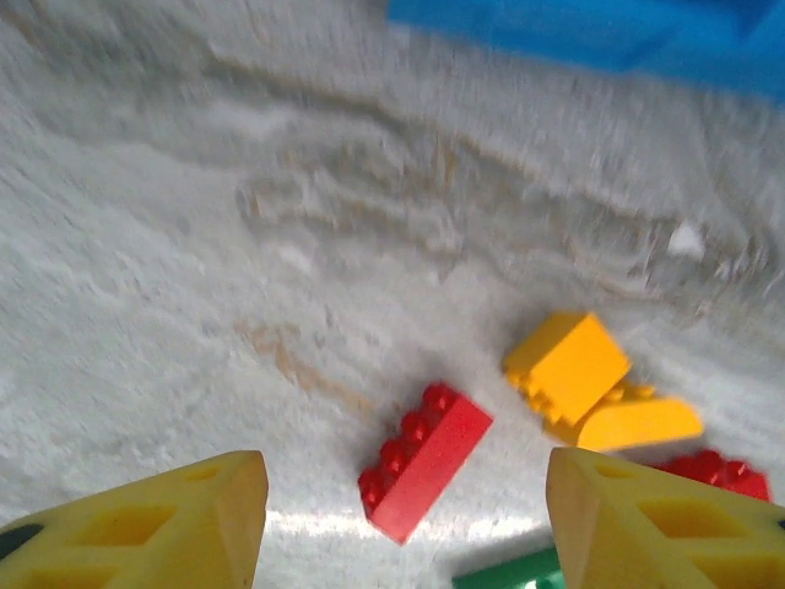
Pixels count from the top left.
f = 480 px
Vertical direction of the yellow brick at pixel <570, 362> from the green lego at pixel <535, 571> in the frame: up
The correct sideways move for the gripper to avoid the green lego at pixel <535, 571> is to the left.
Side of the yellow brick at pixel <570, 362> the gripper is on (as seen in the image): left
